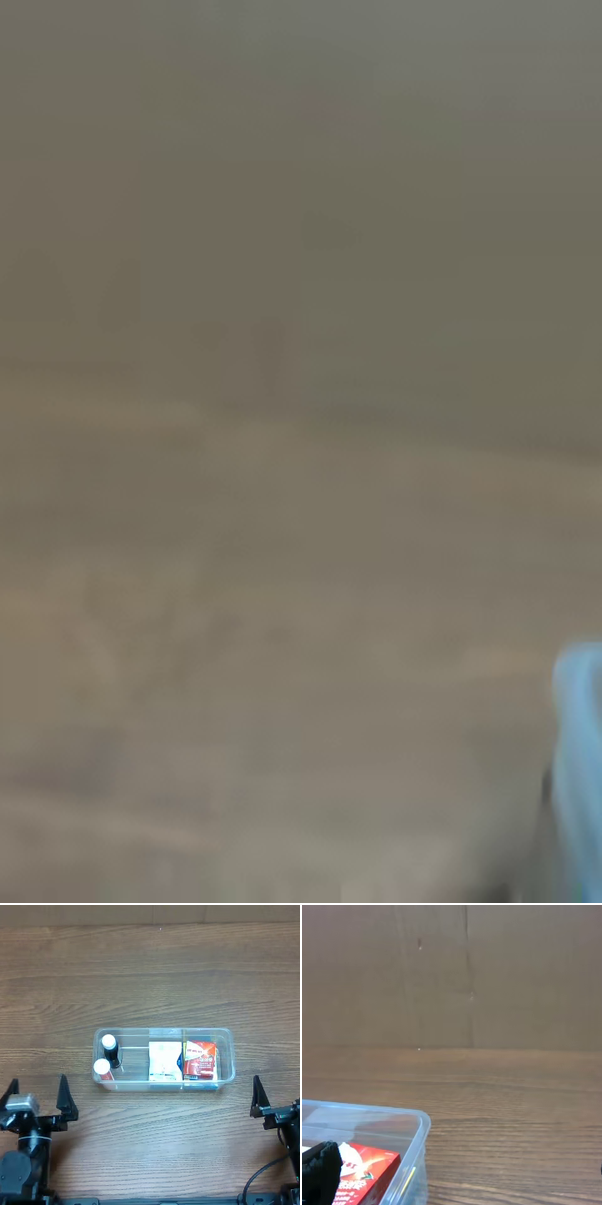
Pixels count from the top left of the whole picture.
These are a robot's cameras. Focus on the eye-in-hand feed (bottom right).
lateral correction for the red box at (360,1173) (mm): left by 97
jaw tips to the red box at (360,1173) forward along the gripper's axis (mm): 107
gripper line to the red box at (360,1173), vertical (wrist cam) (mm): down by 125
